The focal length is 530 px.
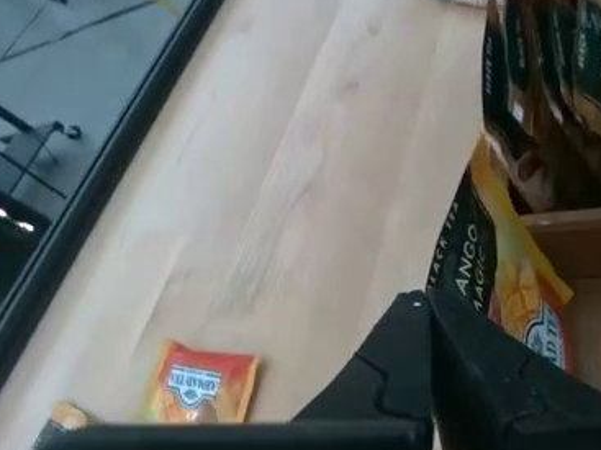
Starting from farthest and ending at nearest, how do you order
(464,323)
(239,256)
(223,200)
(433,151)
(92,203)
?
(92,203), (223,200), (239,256), (433,151), (464,323)

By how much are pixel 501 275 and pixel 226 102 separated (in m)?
0.310

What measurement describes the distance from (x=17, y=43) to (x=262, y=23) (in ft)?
16.283

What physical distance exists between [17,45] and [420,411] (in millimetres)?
5318

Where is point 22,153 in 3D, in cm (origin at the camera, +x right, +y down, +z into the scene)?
(-138.9, -36.7, 286.4)

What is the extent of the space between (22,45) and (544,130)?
5176 millimetres

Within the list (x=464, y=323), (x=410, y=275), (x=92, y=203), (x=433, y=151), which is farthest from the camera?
(x=92, y=203)

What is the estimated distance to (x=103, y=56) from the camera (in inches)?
132.08

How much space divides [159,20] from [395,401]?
3417mm

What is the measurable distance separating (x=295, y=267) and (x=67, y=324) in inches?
7.05

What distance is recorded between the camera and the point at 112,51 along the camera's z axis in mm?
3300

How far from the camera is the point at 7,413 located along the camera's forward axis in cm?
34.9

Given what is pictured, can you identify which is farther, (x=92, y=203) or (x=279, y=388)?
(x=92, y=203)

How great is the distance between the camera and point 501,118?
0.140 m

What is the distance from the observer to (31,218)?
7.701 ft

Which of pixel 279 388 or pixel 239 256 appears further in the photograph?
pixel 239 256

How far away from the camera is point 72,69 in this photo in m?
3.530

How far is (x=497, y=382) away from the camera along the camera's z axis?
2.55 inches

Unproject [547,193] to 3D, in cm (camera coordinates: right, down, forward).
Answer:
(7.2, -0.9, 14.5)

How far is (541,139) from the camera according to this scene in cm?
14.2

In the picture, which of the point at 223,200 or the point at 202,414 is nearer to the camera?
the point at 202,414

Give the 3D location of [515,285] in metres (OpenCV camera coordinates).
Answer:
(0.054, 0.015, 0.127)

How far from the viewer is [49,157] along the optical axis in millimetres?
2926
